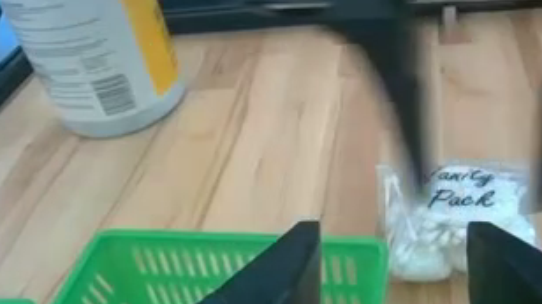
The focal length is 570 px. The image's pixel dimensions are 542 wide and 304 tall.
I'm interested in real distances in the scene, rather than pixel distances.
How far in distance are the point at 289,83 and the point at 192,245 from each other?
23.0 cm

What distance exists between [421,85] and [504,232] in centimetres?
11.2

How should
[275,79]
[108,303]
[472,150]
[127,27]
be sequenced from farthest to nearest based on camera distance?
[275,79], [127,27], [472,150], [108,303]

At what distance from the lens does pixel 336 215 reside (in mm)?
358

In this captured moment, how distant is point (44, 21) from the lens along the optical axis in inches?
16.54

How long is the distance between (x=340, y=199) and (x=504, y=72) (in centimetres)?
18.3

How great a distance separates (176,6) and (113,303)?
0.39 metres

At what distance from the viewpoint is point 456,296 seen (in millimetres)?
292

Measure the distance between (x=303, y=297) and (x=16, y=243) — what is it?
369mm

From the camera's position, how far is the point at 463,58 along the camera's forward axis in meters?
0.46

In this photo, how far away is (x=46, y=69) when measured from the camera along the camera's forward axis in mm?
450

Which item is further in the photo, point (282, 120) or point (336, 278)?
point (282, 120)

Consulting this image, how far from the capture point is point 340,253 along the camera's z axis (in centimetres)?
26.7

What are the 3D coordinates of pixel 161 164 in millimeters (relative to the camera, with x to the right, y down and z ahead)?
(-80, 9, 440)

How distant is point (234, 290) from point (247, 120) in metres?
0.39

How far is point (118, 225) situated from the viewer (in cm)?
39.7

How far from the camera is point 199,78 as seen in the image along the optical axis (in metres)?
0.53

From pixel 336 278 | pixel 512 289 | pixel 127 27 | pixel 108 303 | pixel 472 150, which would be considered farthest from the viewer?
pixel 127 27

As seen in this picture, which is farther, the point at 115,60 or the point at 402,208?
the point at 115,60

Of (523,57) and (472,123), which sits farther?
(523,57)

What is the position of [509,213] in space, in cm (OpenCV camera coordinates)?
(13.0, 3.4, 29.7)

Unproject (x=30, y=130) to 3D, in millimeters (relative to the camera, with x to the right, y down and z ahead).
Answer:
(-201, -18, 516)

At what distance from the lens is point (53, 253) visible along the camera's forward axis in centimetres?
39.0
